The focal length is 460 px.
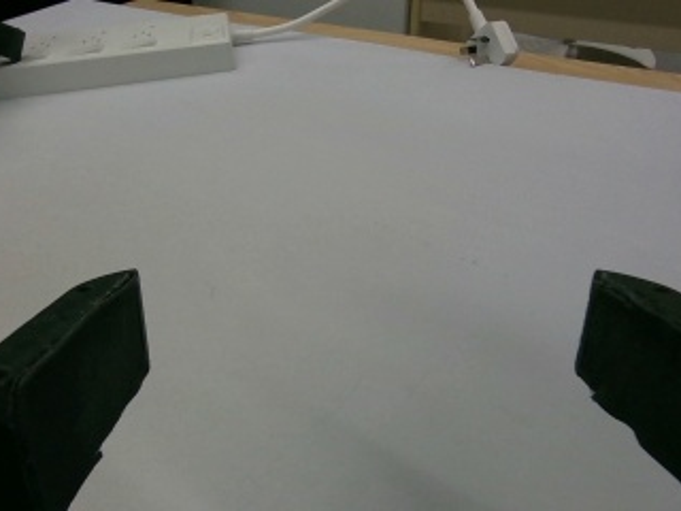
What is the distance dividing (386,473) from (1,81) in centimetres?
41.1

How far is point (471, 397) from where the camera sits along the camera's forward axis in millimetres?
163

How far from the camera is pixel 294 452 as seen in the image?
0.487 ft

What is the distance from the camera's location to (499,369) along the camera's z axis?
171mm

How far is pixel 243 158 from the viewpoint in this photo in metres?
0.283

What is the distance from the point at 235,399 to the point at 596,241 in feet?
0.580

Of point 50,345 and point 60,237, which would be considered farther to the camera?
point 60,237

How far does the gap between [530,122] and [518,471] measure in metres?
0.234

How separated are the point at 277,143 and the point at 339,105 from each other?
0.216ft

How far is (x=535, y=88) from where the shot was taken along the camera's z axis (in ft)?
1.128

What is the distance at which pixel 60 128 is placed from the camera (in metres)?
0.321

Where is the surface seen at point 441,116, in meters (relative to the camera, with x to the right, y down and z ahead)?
(0.068, -0.094, 0.315)

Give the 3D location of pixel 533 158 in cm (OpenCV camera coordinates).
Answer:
(11.2, -5.6, 27.4)

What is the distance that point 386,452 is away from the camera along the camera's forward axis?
0.149m

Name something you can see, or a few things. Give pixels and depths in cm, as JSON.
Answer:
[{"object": "strip", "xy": [103, 47], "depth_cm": 37.4}]

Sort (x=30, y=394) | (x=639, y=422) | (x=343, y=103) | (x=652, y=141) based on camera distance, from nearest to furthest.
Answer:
(x=30, y=394), (x=639, y=422), (x=652, y=141), (x=343, y=103)

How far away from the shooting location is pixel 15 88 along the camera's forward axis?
359 millimetres

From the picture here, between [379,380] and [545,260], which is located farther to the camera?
[545,260]
